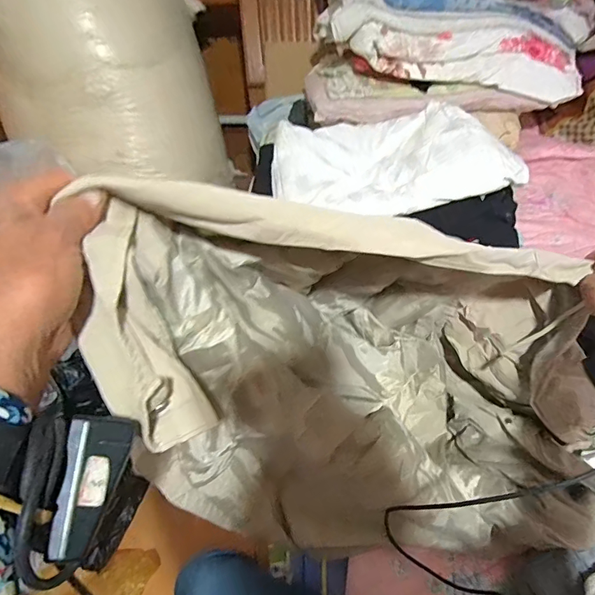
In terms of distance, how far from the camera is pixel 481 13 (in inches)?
42.86

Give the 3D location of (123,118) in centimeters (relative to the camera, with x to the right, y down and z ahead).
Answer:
(-49.0, -49.3, 136.1)

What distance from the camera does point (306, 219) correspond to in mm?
321

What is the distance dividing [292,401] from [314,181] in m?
0.70

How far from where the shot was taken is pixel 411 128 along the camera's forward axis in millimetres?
1107

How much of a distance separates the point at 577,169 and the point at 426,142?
49.4 cm

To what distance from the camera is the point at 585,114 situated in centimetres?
123.9

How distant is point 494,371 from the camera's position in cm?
61.1

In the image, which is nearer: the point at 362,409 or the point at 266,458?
the point at 266,458

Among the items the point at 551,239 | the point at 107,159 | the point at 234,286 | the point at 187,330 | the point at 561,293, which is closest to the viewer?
the point at 187,330

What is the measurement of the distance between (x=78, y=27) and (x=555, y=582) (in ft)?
5.20

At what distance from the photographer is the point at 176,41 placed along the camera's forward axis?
4.625 feet

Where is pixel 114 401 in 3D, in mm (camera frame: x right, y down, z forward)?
(-109, 64, 259)

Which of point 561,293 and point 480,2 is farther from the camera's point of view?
point 480,2

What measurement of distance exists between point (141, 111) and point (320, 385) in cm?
118.2

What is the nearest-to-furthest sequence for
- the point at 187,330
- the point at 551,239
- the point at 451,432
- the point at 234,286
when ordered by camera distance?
1. the point at 187,330
2. the point at 234,286
3. the point at 451,432
4. the point at 551,239

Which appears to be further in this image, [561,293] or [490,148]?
[490,148]

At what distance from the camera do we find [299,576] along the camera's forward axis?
0.54 m

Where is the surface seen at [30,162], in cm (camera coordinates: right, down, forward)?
(-68.3, -33.1, 122.8)

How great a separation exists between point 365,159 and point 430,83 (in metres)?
0.26

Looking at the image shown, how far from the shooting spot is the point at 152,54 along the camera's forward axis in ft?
4.47

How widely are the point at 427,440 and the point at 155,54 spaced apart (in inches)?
51.31

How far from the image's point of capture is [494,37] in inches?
43.31
